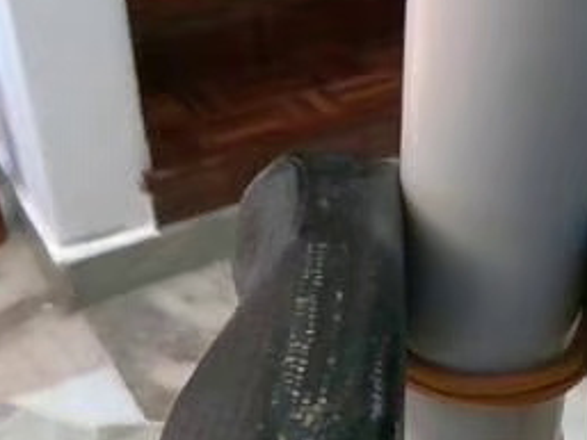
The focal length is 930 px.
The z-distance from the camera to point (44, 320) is 136 cm.
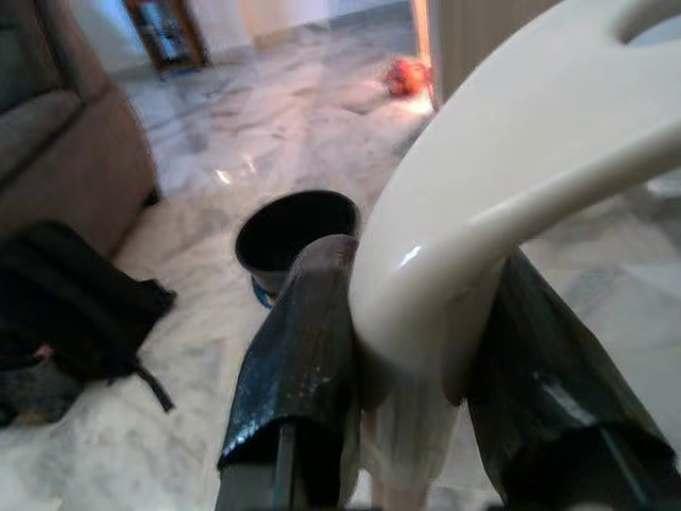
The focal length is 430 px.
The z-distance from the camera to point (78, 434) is 100 cm.
